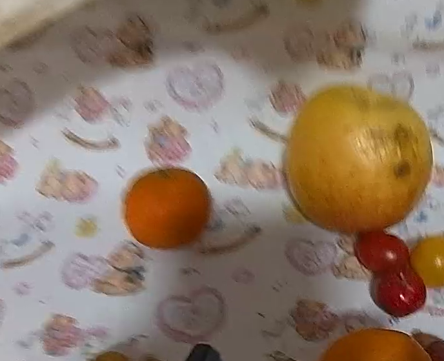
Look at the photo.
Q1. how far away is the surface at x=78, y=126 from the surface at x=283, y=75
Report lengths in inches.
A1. approx. 5.6 in

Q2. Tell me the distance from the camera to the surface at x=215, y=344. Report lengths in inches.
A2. approx. 7.0 in

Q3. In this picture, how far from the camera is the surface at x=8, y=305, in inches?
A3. approx. 7.9 in

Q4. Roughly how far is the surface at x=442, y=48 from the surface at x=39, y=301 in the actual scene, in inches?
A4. approx. 11.7 in

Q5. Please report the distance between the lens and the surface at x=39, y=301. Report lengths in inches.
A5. approx. 8.0 in

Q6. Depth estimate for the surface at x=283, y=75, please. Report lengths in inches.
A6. approx. 9.9 in

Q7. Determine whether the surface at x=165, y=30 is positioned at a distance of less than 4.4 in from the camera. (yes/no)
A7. no

